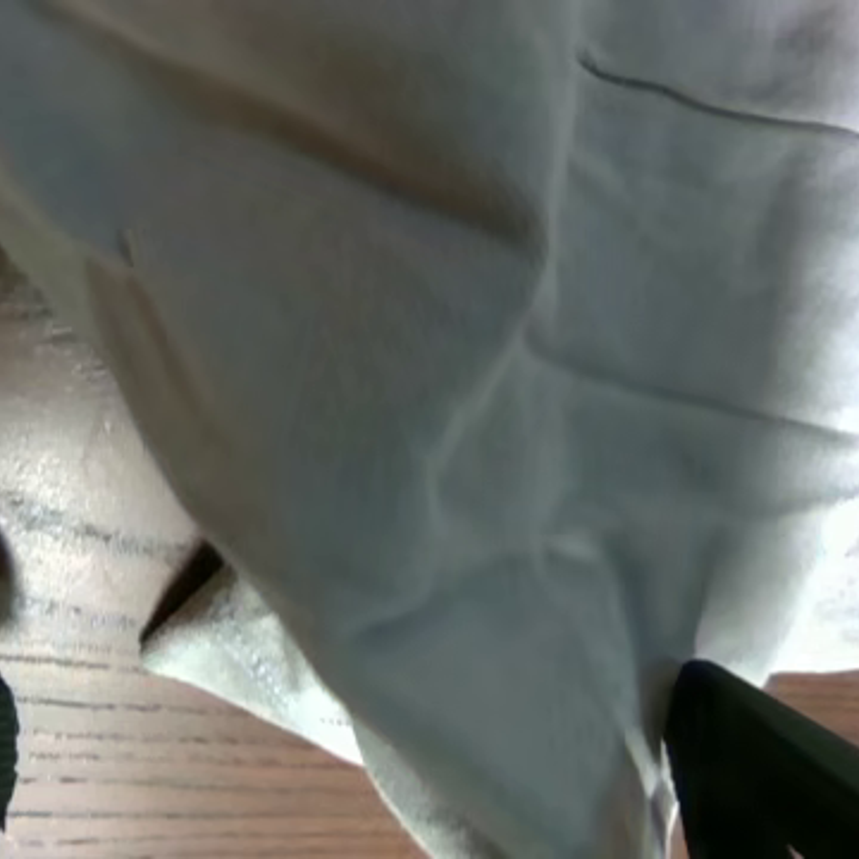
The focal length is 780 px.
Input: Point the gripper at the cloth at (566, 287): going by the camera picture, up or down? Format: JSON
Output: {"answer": "up"}
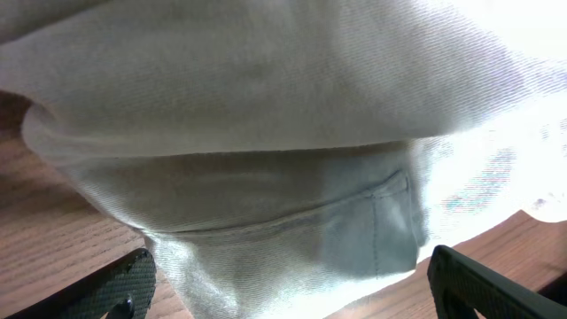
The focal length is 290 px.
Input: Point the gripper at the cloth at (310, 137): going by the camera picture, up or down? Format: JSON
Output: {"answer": "up"}
